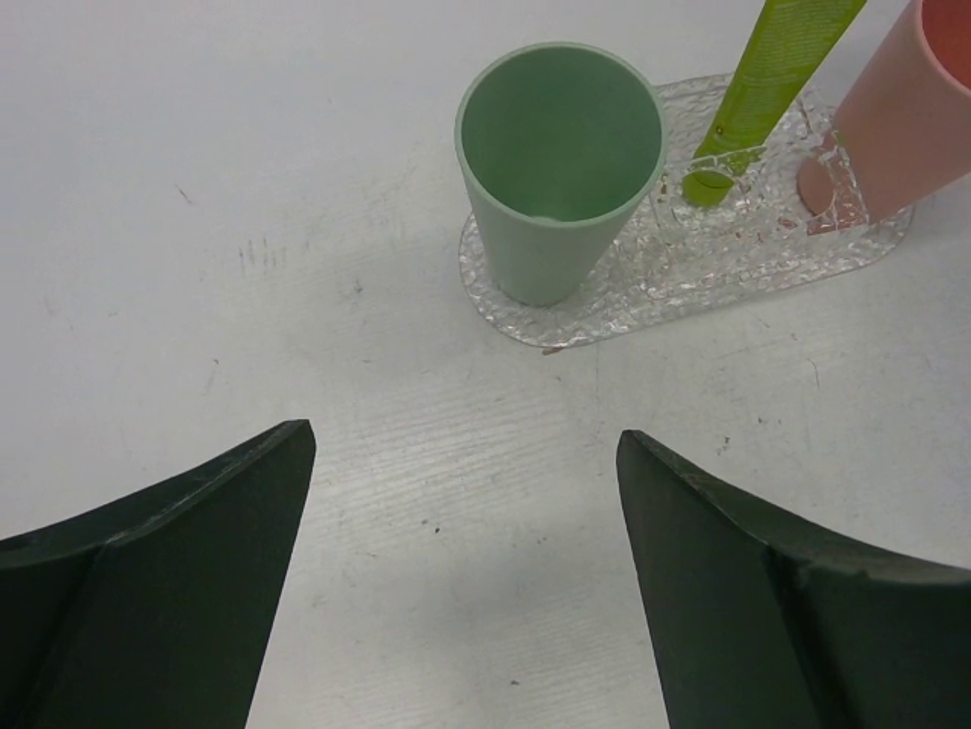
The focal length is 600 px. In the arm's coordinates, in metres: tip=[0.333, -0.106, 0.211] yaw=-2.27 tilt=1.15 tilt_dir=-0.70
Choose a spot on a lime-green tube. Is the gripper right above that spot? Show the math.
Lime-green tube: pixel (797, 31)
Spot straight below the gripper: (477, 491)
Offset right in the picture ≈ 0.135 m
Offset up in the picture ≈ 0.179 m
Picture right, in the arm's axes = (cos(yaw), sin(yaw)) = (cos(-2.27), sin(-2.27)) = (-0.644, -0.765)
Picture up, in the arm's axes = (-sin(yaw), cos(yaw)) = (0.765, -0.644)
Move = offset right * picture right + offset up * picture up = 0.135 * (-0.644, -0.765) + 0.179 * (0.765, -0.644) = (0.050, -0.219) m
Goal = tip + move = (0.333, -0.106) + (0.050, -0.219) = (0.383, -0.325) m
Length of the move = sqrt(0.050^2 + (-0.219)^2) = 0.225 m
Lined up (within 0.02 m)? 0.225 >= 0.02, so no
